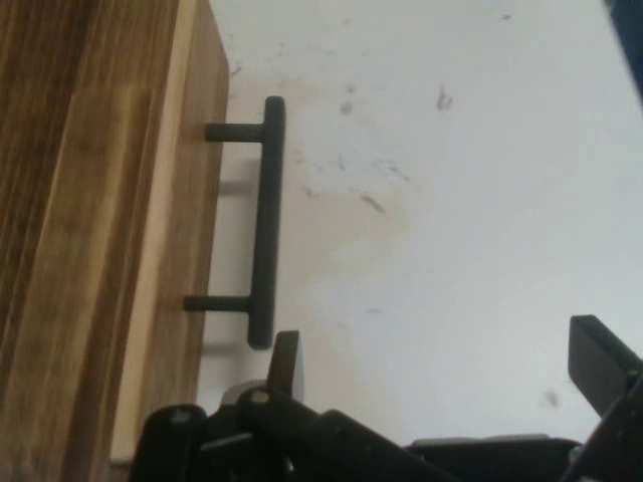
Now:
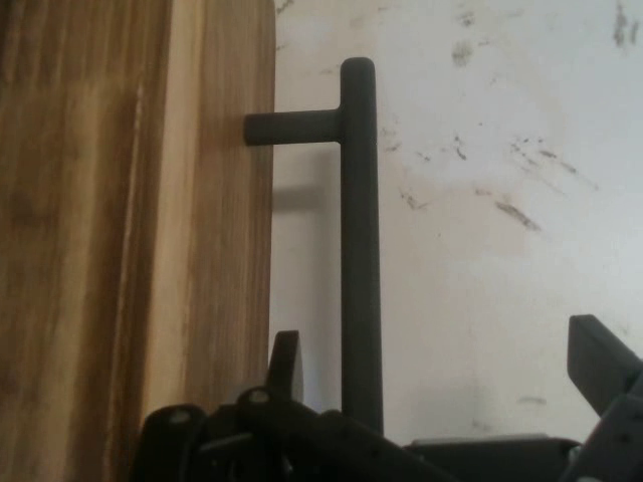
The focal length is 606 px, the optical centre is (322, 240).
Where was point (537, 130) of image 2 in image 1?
[388, 155]
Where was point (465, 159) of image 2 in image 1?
[344, 169]
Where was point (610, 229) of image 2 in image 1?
[426, 214]
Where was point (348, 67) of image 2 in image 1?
[270, 102]
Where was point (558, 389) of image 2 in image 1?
[388, 304]
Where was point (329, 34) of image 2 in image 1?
[264, 90]
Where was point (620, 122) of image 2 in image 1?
[437, 153]
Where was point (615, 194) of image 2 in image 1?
[431, 194]
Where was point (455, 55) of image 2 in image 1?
[342, 108]
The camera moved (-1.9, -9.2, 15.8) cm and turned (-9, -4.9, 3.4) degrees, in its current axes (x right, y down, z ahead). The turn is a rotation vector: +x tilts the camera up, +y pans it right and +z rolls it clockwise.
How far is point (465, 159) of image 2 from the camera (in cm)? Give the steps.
Match in image 1: (344, 169)
Lens distortion: small
Without the rotation = (344, 169) rotated by (9, 4.9, -3.4) degrees = (390, 66)
Parallax in y = 66 - 159 = -93 px
Pixels from centre = 66 - 240 = -174 px
Depth = (focal length · move down - pixels from centre · move ahead) / parallax = (606 · (-9.2) - (-174) · 15.8) / (-93) = (-5575.2 - (-2749.2)) / (-93) = -2826 / (-93) = 30.4 cm
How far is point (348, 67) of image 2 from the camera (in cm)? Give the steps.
Match in image 1: (270, 102)
Lens distortion: small
Without the rotation = (270, 102) rotated by (9, 4.9, -3.4) degrees = (309, 0)
Parallax in y = 0 - 67 = -67 px
Pixels from centre = 0 - 240 = -240 px
Depth = (focal length · move down - pixels from centre · move ahead) / parallax = (606 · (-9.2) - (-240) · 15.8) / (-67) = (-5575.2 - (-3792)) / (-67) = -1783.2 / (-67) = 26.6 cm
